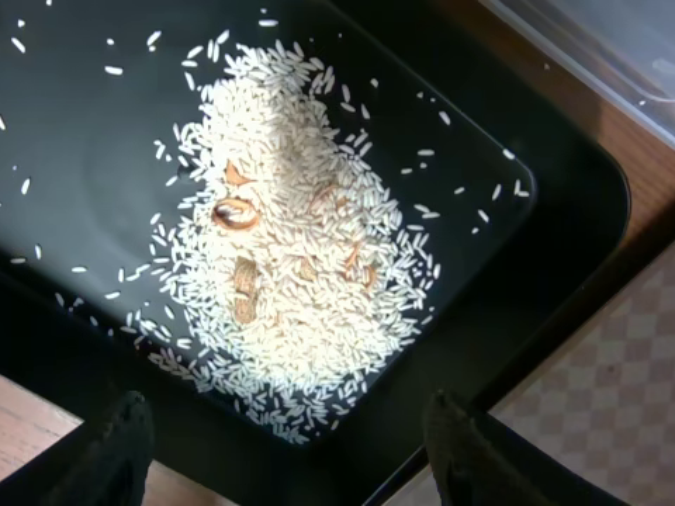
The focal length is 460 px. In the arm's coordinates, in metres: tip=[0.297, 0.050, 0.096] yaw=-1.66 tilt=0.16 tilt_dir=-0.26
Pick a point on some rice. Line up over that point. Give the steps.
Rice: at (296, 253)
Going straight down, the gripper lands at: (276, 264)
Error right in the picture ≈ 0.008 m
Error up in the picture ≈ 0.005 m
Picture right, in the arm's axes = (cos(yaw), sin(yaw)) = (cos(-1.66), sin(-1.66)) = (-0.089, -0.996)
Picture up, in the arm's axes = (-sin(yaw), cos(yaw)) = (0.996, -0.089)
Move = error right × picture right + error up × picture up = 0.008 × (-0.089, -0.996) + 0.005 × (0.996, -0.089) = (0.004, -0.008) m
Target = tip + move = (0.297, 0.050) + (0.004, -0.008) = (0.301, 0.042) m
Distance to move = √(0.004² + (-0.008)²) = 0.009 m
Lined up before moving (within 0.02 m)? 0.009 < 0.02, so yes
